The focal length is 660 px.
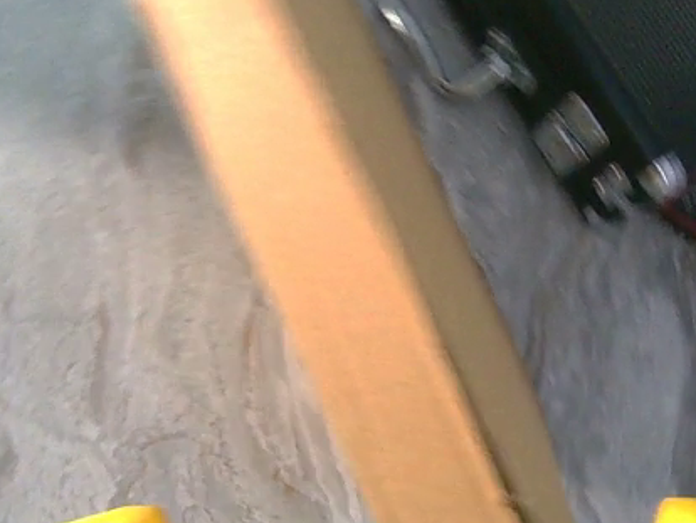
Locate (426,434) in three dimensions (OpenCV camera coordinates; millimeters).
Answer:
(18, 40, 148)

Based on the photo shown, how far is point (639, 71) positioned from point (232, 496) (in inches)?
10.76

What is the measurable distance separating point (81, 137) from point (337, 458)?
173 mm

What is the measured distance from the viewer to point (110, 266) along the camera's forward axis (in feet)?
0.90

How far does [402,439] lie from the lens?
0.15 metres

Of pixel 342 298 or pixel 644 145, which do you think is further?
pixel 644 145

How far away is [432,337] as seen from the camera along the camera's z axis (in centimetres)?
14.6

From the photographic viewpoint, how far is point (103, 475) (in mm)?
246

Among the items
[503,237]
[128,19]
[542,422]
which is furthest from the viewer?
[503,237]

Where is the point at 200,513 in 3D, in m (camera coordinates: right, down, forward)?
(-0.056, 0.096, 0.251)

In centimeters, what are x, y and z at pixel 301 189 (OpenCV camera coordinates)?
(-1.0, -1.6, 15.2)

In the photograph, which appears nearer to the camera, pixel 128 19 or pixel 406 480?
pixel 406 480

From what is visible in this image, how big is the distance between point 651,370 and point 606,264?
0.06m

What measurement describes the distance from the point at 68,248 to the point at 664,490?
30.2cm

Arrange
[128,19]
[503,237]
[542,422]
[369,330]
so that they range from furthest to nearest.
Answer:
[503,237]
[128,19]
[542,422]
[369,330]

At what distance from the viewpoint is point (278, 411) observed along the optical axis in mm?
274

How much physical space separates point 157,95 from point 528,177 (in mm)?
195

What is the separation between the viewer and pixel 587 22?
317mm

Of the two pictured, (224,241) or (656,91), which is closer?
(224,241)

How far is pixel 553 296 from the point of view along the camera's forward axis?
33.6 cm

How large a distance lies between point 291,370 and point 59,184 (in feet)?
0.40

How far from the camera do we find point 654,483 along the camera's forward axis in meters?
0.32

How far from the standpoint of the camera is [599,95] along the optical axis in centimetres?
31.2
